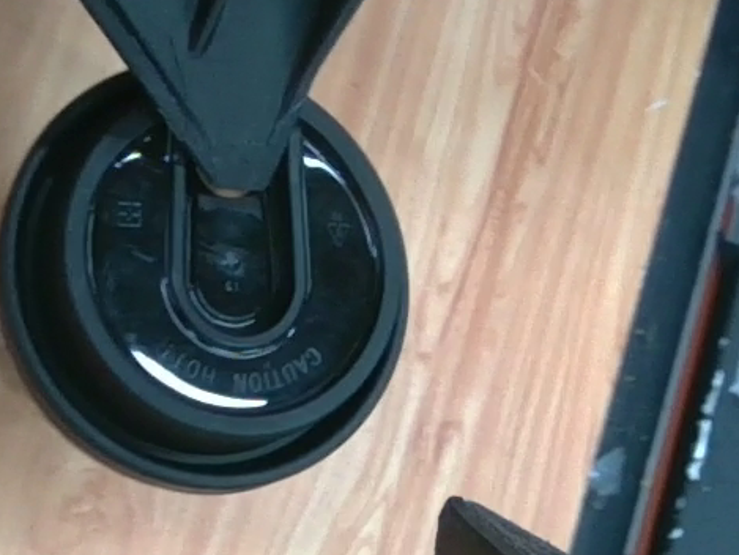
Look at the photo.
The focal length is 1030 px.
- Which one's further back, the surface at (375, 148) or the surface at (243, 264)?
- The surface at (375, 148)
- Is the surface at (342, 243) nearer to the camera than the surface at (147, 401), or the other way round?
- The surface at (147, 401)
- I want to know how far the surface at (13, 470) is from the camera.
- Approx. 27.6 centimeters
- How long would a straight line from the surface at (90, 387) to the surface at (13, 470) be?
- Approx. 10.6 centimeters
